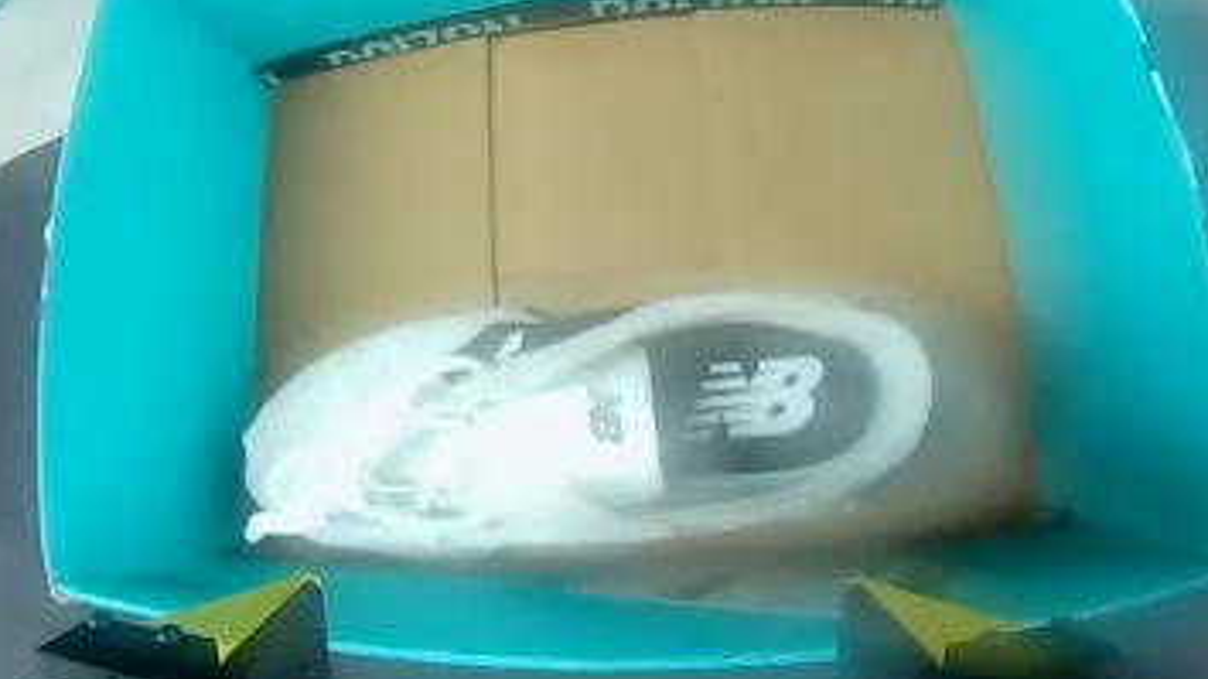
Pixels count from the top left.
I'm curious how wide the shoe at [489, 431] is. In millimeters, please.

77 millimeters

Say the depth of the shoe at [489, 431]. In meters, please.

0.244 meters

